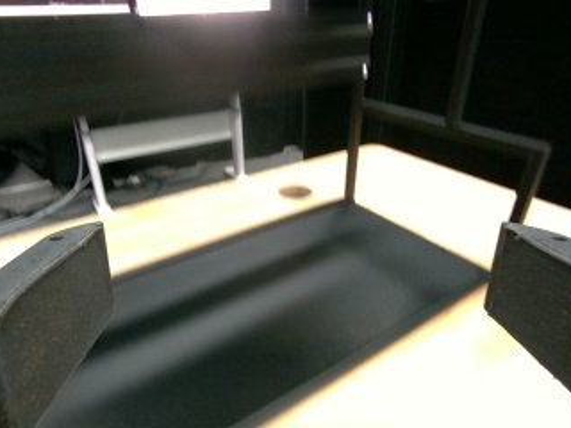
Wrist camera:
<question>Does the spot at (434, 91) appear deeper in the image than the spot at (379, 350)? Yes or no?</question>
<answer>Yes.</answer>
<question>Which one's nearer, the spot at (207, 79) or the spot at (197, 170)?</question>
<answer>The spot at (207, 79).</answer>
<question>So is the spot at (570, 107) further from the camera than 200 cm, would you say? Yes or no?</question>
<answer>No.</answer>
<question>does the camera sit more than 70 cm from the spot at (398, 261)
Yes or no?</question>
<answer>No.</answer>
<question>Let me know the depth of the spot at (156, 316). Use cm.</question>
<answer>29.5 cm.</answer>
<question>The spot at (398, 261) is how far from the spot at (379, 350), in cm?</question>
<answer>11.3 cm.</answer>
